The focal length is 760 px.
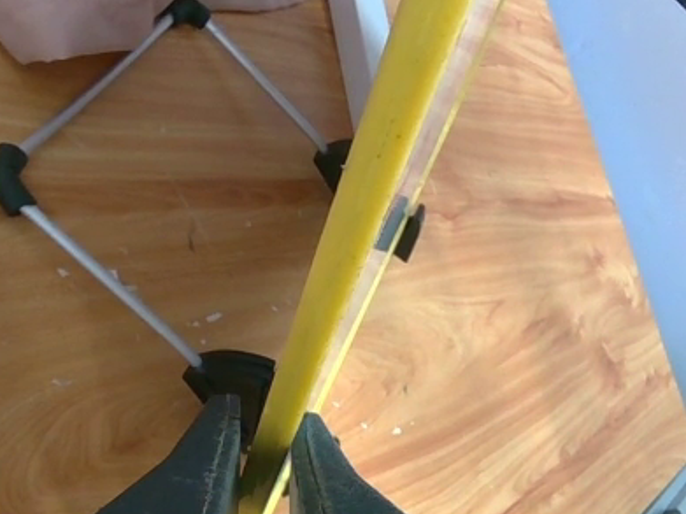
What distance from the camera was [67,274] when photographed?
26.1cm

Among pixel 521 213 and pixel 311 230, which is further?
pixel 521 213

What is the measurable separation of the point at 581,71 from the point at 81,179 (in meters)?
0.70

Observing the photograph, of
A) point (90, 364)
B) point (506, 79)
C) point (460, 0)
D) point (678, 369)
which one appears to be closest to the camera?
point (460, 0)

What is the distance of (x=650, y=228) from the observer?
0.83m

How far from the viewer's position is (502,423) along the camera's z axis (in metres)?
0.47

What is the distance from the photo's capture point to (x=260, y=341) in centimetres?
32.5

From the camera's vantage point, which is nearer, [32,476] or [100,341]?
[32,476]

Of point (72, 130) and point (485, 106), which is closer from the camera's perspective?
point (72, 130)

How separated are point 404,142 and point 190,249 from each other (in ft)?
0.74

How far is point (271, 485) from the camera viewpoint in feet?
0.42

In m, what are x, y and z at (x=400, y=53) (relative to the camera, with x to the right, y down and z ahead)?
(0.006, -0.023, 0.090)

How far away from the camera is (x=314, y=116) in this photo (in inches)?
16.38

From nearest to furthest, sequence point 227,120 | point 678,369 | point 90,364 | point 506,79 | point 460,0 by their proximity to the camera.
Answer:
1. point 460,0
2. point 90,364
3. point 227,120
4. point 506,79
5. point 678,369

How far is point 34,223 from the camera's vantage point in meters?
0.26

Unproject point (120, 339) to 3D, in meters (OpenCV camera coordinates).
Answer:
(-0.082, 0.030, 0.270)

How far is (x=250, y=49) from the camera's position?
0.39 m

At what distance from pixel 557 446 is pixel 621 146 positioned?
0.43 meters

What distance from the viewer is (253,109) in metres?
0.38

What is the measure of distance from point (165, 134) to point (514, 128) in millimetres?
384

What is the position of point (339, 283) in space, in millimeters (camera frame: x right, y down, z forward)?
(-1, 4, 105)

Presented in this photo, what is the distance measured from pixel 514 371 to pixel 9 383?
1.151 feet

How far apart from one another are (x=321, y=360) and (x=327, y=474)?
0.060 feet
